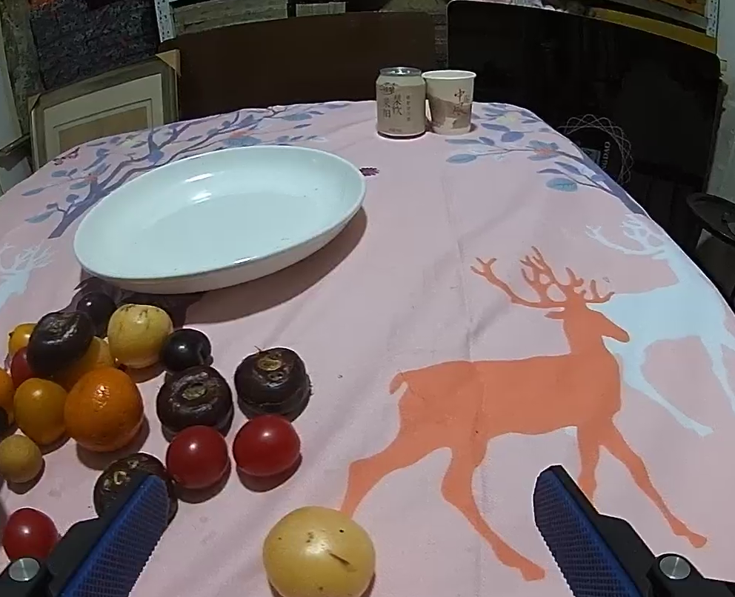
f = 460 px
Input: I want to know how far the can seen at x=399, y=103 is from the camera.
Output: Depth: 55.5cm.
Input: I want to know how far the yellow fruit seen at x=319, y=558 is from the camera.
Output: Depth: 14.1cm.
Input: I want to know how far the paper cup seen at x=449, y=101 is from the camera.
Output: Depth: 56.2cm.
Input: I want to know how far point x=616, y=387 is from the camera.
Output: Depth: 23.4cm.
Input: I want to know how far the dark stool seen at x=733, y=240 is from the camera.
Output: Depth: 99.8cm.
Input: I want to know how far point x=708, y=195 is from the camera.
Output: Depth: 122.4cm.
